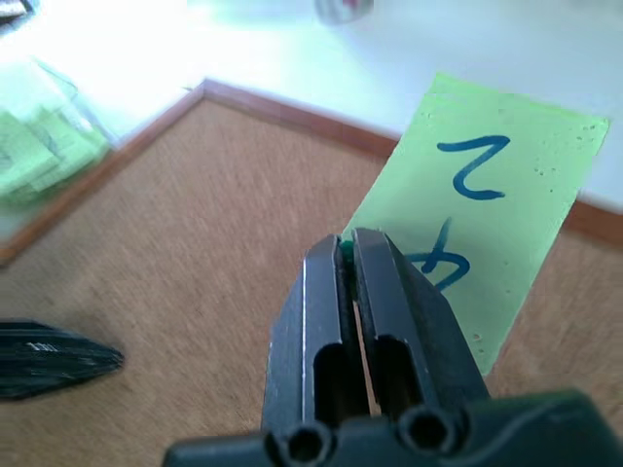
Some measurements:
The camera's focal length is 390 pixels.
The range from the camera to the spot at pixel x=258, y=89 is 12 in.
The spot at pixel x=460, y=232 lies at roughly 4 in from the camera.
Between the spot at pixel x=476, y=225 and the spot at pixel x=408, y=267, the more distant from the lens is the spot at pixel x=476, y=225.
